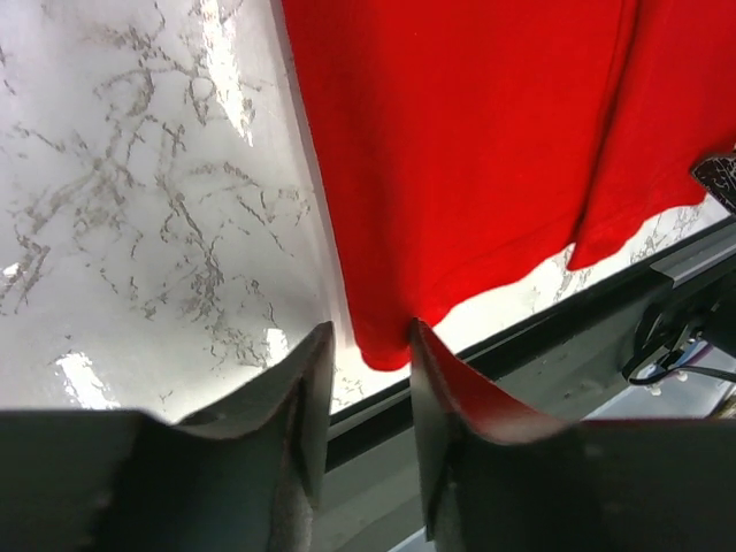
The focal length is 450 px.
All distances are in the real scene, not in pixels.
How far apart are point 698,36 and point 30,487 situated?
23.5cm

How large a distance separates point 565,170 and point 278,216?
116 mm

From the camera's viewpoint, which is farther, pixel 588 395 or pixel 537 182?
pixel 588 395

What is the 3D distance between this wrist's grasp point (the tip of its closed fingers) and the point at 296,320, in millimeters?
24

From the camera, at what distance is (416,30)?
109 mm

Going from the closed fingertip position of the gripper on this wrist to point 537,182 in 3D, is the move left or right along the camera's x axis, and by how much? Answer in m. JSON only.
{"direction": "right", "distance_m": 0.063}

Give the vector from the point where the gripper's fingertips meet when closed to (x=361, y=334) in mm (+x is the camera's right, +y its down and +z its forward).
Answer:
(-3, 1, 10)

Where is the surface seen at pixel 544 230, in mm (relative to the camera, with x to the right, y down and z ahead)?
(72, -20, 190)

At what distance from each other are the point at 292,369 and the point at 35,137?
2.70 inches

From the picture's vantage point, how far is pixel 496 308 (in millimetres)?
208

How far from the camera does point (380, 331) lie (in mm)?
160

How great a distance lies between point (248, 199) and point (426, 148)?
52mm

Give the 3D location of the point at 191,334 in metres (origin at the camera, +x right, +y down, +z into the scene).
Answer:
(-0.052, 0.016, 0.127)

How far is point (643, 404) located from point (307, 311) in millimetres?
436

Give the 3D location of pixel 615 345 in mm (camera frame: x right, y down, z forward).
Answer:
(172, 48, 318)

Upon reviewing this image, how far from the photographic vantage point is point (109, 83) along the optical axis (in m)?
0.087

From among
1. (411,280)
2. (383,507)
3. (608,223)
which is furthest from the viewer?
(383,507)

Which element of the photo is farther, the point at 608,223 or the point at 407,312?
the point at 608,223

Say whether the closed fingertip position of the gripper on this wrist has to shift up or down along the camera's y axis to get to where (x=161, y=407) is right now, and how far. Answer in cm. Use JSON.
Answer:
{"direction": "down", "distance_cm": 2.0}

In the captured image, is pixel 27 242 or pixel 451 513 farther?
pixel 27 242

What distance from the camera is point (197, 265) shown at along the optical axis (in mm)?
117

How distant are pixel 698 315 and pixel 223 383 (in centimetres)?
36.4

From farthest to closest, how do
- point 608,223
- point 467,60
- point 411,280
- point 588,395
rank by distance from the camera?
point 588,395 > point 608,223 > point 411,280 > point 467,60

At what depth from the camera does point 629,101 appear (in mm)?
167

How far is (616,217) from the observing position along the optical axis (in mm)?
211

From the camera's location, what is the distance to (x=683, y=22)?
0.165 meters

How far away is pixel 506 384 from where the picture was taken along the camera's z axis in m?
0.255
